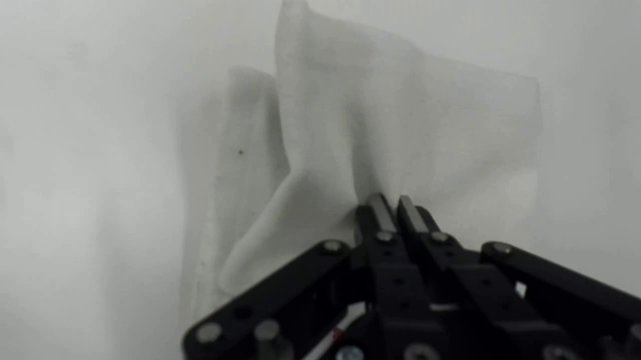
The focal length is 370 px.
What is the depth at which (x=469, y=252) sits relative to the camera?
124 millimetres

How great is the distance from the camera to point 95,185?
0.620 feet

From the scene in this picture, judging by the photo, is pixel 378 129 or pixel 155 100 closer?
pixel 378 129

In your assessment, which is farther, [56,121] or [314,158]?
[56,121]

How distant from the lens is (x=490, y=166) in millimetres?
185

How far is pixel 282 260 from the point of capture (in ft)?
0.56

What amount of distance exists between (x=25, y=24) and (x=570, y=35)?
0.960 ft

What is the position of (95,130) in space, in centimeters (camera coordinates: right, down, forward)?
(-11.7, -2.7, 19.0)

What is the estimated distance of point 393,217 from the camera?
15.1cm

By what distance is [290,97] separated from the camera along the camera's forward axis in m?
0.16

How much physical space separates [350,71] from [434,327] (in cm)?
11.8

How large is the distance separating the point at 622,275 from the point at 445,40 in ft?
0.53

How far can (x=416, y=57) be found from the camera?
17.4 cm

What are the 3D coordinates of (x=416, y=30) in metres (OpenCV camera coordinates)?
(0.051, -0.082, 0.198)

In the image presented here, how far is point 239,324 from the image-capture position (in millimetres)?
87

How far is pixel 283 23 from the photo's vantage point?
16.1 centimetres

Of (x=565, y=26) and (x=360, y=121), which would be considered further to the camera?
(x=565, y=26)

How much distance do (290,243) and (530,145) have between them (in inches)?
5.25

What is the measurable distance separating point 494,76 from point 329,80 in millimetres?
90

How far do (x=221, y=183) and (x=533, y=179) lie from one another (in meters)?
0.16

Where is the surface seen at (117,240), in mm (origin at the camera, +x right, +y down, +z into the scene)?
(-105, 30, 189)
